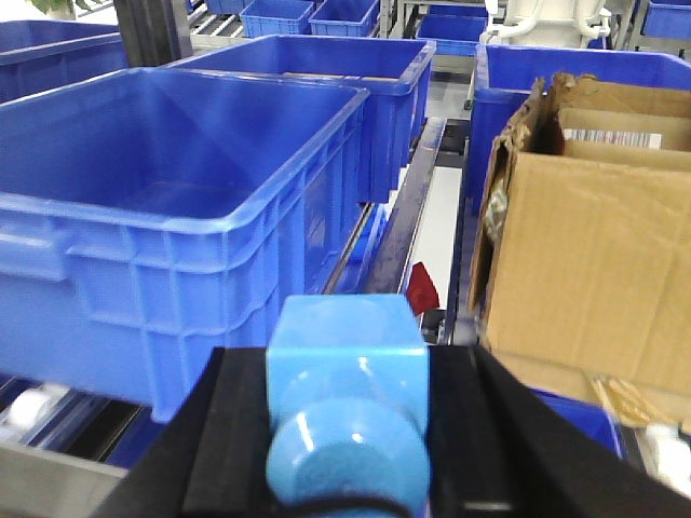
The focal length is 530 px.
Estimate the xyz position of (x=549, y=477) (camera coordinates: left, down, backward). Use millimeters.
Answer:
(-32, 36, -85)

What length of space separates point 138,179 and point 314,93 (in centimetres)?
26.5

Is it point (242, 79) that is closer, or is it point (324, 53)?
point (242, 79)

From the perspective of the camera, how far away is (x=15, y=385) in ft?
1.386

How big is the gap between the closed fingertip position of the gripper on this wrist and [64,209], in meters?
0.253

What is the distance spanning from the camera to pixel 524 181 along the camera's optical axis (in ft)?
1.147

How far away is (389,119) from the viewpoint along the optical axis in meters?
0.681

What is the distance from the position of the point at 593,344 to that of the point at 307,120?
0.439 m

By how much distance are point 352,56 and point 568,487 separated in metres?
1.039

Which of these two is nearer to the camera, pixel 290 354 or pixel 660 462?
pixel 290 354

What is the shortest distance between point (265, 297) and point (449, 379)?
0.286 m

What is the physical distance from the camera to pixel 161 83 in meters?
0.704

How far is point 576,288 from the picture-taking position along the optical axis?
0.371 meters

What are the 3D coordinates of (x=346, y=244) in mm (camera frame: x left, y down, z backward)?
(-1, 1, -648)

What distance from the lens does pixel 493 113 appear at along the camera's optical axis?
661 millimetres

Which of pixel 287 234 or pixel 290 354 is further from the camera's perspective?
pixel 287 234

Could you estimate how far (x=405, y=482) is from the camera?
0.289ft

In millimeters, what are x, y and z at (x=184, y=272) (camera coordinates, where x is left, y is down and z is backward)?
(96, 17, -322)

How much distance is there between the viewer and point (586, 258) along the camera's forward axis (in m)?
0.358

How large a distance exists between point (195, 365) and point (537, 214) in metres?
0.246

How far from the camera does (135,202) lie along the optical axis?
70.6cm

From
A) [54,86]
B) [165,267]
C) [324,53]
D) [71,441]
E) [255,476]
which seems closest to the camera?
[255,476]

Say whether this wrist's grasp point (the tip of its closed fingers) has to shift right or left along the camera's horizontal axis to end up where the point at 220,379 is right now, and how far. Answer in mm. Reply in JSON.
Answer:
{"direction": "left", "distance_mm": 24}

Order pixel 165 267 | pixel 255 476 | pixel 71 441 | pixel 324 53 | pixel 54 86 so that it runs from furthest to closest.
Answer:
pixel 324 53
pixel 54 86
pixel 71 441
pixel 165 267
pixel 255 476

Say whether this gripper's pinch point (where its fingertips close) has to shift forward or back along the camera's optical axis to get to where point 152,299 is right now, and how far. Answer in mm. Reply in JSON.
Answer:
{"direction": "forward", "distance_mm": 217}

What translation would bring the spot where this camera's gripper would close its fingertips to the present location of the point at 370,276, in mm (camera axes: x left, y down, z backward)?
(-27, 5, -448)
